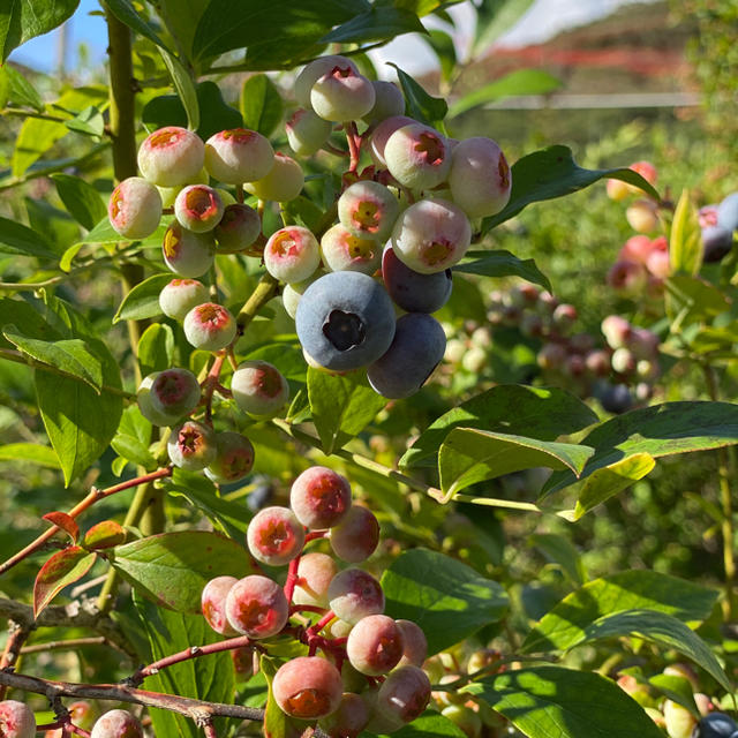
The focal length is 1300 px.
Width of the blueberry near (345,321) please. Answer in mm. Tell me briefly.
I'd say 16 mm.
Edge to edge, how wide is the pink unripe blueberry near (480,177)? Answer in mm. Tell me briefly.
I'd say 13 mm.
